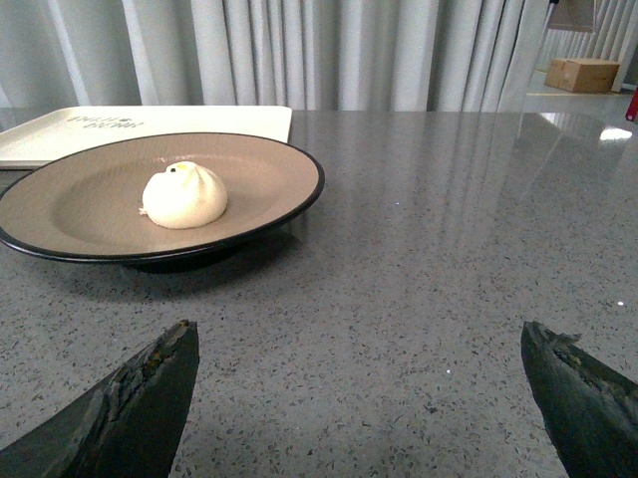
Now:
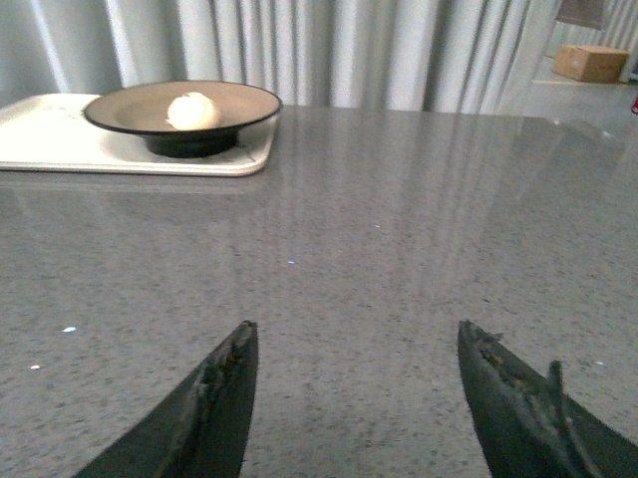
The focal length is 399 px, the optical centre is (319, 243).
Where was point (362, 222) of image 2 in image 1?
[381, 203]
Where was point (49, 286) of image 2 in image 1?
hidden
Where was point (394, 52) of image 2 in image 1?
[397, 57]
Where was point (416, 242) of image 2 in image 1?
[434, 217]
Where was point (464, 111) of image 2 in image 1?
[466, 109]
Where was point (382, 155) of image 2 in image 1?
[393, 149]
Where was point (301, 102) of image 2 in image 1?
[311, 106]
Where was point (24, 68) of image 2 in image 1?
[48, 86]
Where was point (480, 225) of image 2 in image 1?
[493, 202]
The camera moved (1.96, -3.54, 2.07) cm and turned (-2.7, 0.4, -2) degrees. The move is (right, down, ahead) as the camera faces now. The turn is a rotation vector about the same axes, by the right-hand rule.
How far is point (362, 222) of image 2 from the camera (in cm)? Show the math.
Same point in image 1: (381, 203)
Lens distortion: small
Corrected for the turn = (381, 203) rotated by (2.7, -0.4, 2) degrees = (380, 186)
Disparity in y = 186 - 222 = -36 px
Pixels from centre = 186 - 243 = -57 px
Depth = (focal length * move down - pixels from centre * move ahead) / disparity = (399 * (-3.54) - (-57) * 2.07) / (-36) = (-1412.46 - (-117.99)) / (-36) = -1294.47 / (-36) = 36.0 cm
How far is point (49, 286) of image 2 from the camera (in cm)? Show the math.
Same point in image 1: hidden, so can't triangulate
Depth by eye ~ 26.7 cm
